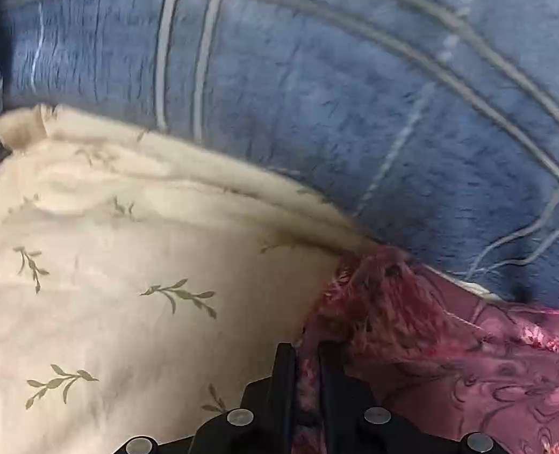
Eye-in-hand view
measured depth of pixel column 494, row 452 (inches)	2
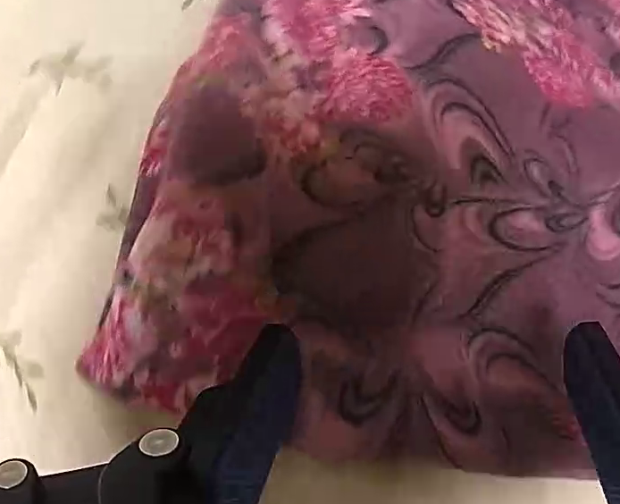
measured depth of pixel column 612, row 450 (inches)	3
